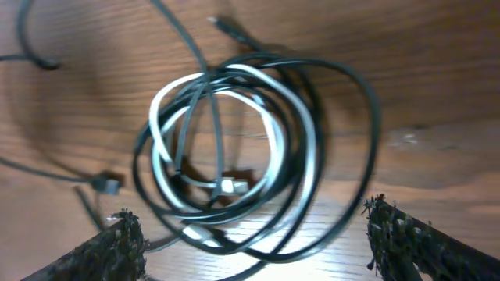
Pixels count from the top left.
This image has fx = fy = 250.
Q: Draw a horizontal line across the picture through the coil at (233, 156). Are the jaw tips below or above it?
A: Below
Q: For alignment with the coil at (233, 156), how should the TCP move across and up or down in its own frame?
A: Left by 1.1 cm and down by 2.1 cm
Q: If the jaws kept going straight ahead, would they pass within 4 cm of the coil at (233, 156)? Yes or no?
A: Yes
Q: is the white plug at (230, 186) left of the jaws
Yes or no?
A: Yes
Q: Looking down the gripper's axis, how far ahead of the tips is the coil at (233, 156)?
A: About 9.8 cm
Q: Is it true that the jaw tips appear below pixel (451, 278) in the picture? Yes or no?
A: No
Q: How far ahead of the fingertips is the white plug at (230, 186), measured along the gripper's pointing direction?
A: About 8.5 cm
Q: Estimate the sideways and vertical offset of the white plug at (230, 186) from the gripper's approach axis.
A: Left by 1.3 cm and down by 3.9 cm
